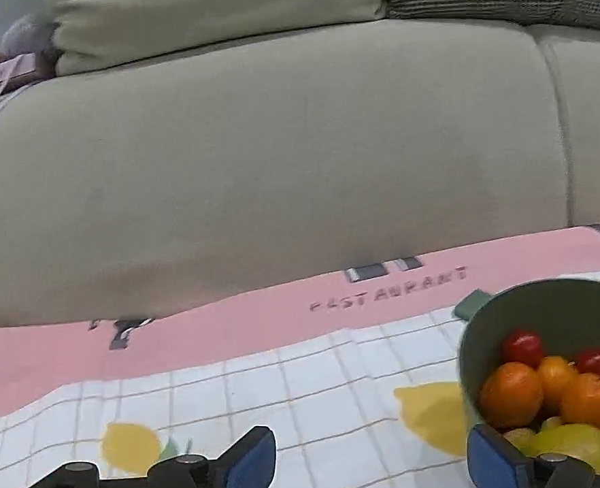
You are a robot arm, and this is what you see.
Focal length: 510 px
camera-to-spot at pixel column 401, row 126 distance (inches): 22.3
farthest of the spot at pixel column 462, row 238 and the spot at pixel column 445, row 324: spot at pixel column 462, row 238
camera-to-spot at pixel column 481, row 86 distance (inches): 22.7
